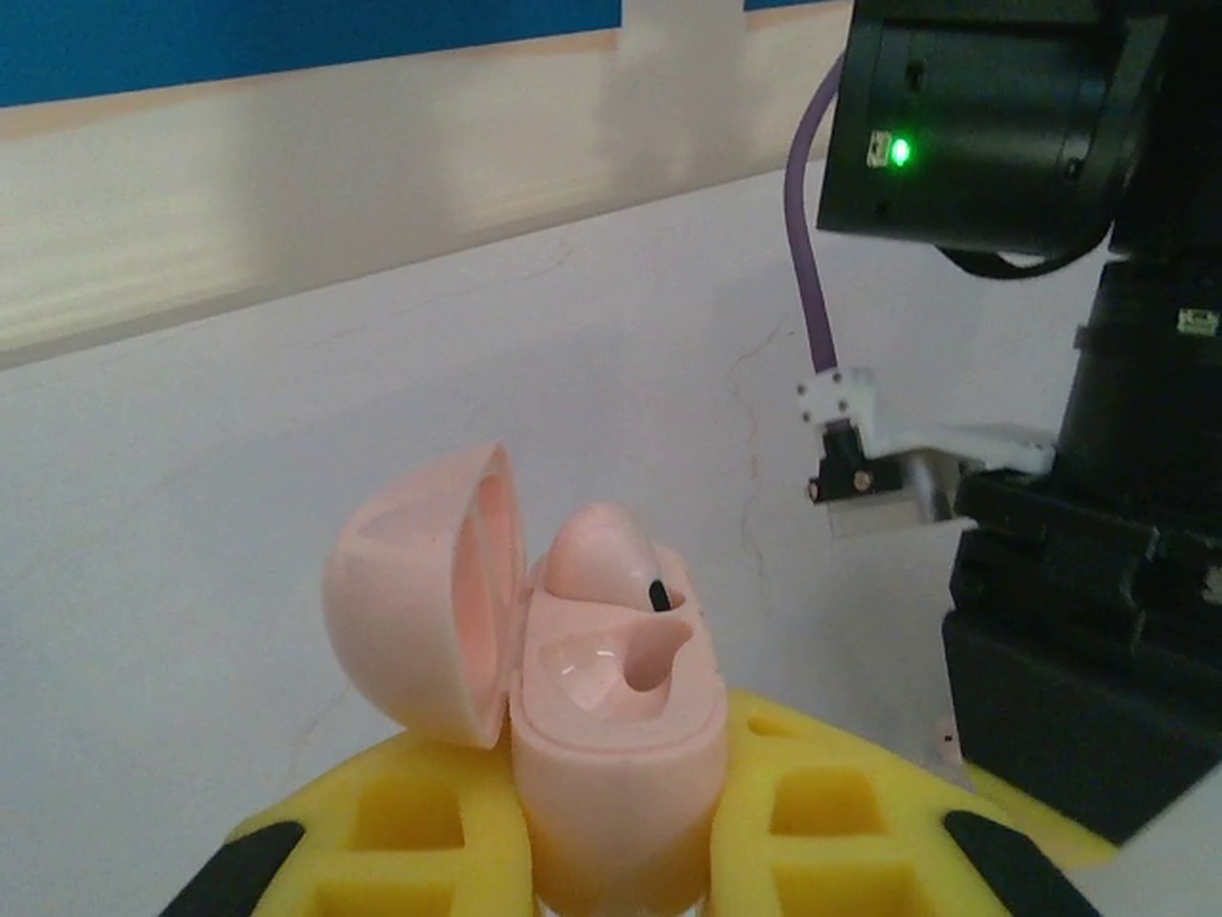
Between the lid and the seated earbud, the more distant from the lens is the seated earbud.
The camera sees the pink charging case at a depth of 8 cm.
